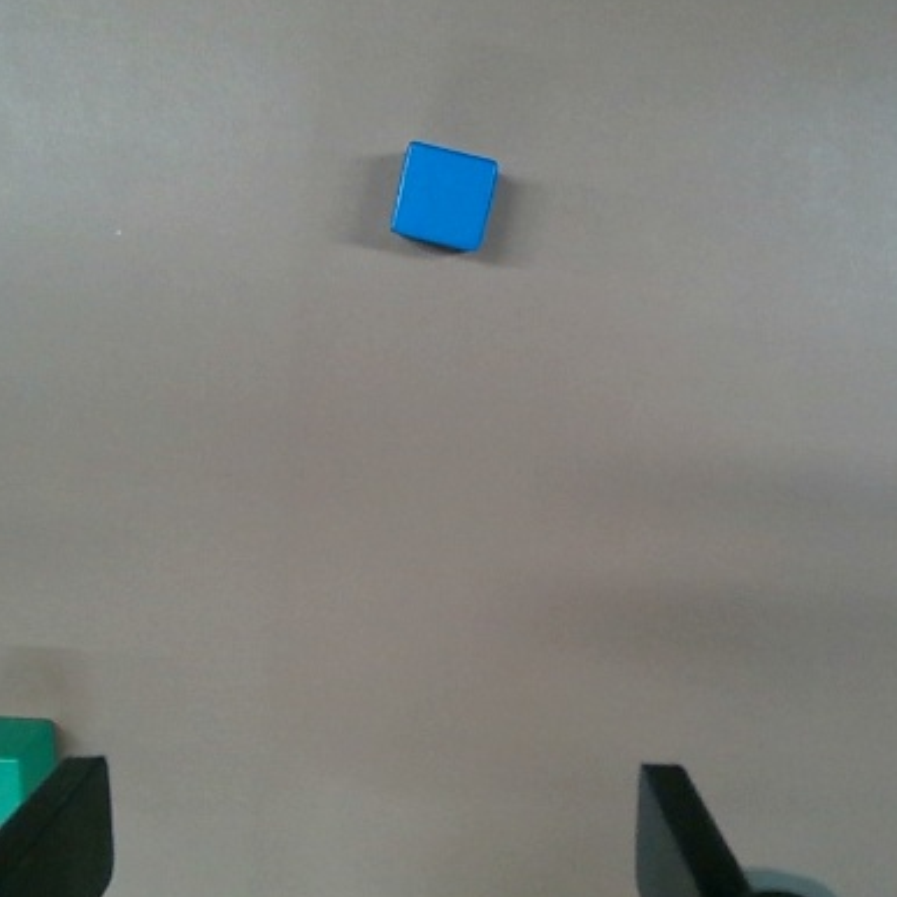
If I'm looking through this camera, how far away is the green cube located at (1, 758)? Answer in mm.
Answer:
562mm
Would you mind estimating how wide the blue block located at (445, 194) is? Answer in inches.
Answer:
1.9in
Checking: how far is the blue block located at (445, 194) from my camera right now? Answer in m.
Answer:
0.482m
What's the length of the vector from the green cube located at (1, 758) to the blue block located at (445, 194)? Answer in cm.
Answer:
44.0cm
